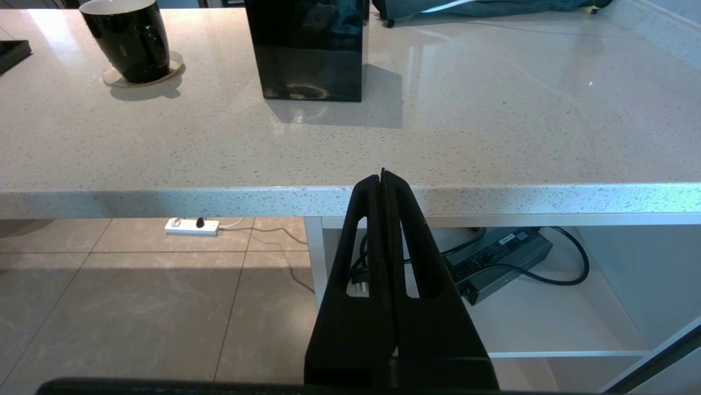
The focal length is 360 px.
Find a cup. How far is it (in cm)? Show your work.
Position in the image: (132, 38)
Opposite edges: (102, 50), (164, 24)
Size in the image = √((164 − 102)² + (50 − 24)²) = 67 px
Physical size ≈ 8.6 cm
Distance from the camera = focal length × physical size / size in the image = 360 × 8.6 / 67 = 46.2 cm
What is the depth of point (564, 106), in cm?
42.0
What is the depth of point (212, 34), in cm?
59.3
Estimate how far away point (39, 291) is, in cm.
110.9
